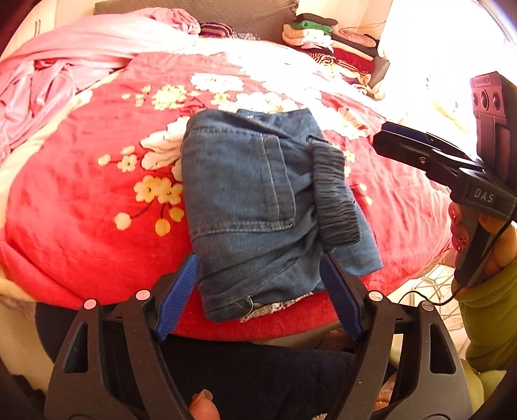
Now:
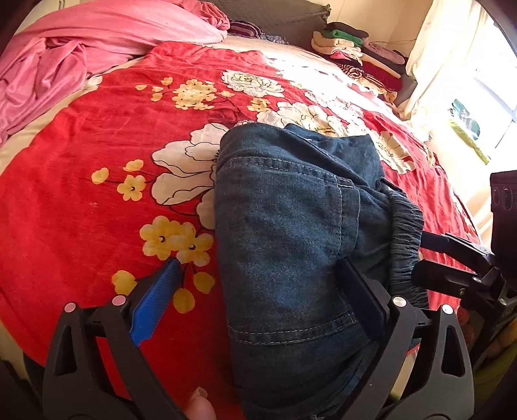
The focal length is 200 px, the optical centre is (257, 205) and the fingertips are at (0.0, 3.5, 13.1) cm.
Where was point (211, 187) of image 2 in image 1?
[180, 156]
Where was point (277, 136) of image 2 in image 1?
[221, 115]
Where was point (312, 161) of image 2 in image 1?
[247, 128]
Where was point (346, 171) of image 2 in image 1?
[274, 131]
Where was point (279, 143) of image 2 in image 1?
[223, 119]
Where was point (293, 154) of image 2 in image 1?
[232, 125]
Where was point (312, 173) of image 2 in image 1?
[243, 133]
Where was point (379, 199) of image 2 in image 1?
[300, 146]
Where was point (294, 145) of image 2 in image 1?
[234, 120]
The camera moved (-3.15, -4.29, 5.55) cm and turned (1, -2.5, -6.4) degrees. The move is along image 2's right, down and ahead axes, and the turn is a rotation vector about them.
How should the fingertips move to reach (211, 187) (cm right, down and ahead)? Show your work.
Match in image 1: (180, 156)
Lens distortion: too large to triangulate
Depth ≈ 14.4 cm
Right of the camera = (x − centre x) × depth / focal length = (211 − 257) × 14.4 / 200 = -3.3 cm
Down from the camera = (y − centre y) × depth / focal length = (187 − 205) × 14.4 / 200 = -1.3 cm
Offset = (right, down, depth) − fingertips = (-3.3, -1.3, 14.4) − (0.0, 3.5, 13.1) = (-3.3, -4.8, 1.3) cm
If I closed now, would that point be between the fingertips? no
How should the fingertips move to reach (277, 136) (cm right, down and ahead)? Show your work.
Match in image 1: (221, 115)
Lens distortion: too large to triangulate
Depth ≈ 12.9 cm
Right of the camera ≈ 1.3 cm
Down from the camera ≈ -4.7 cm
Offset = (right, down, depth) − fingertips = (1.3, -4.7, 12.9) − (0.0, 3.5, 13.1) = (1.3, -8.2, -0.2) cm
If I closed now, would that point be between the fingertips? no
